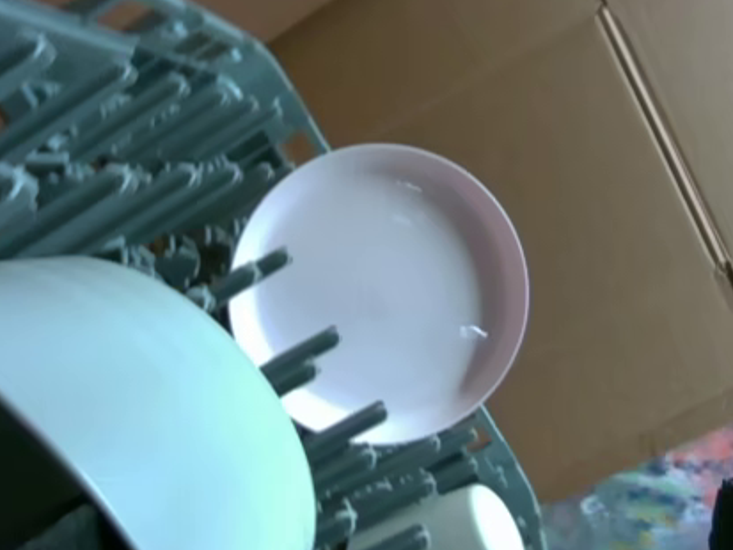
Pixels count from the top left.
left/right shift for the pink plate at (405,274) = Left: 0.022 meters
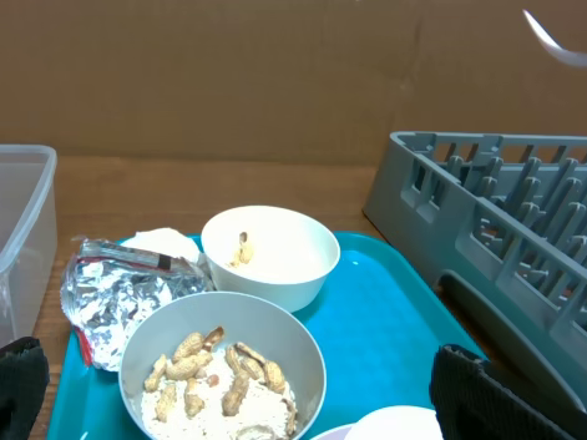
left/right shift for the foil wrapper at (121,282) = Left: 0.085 meters
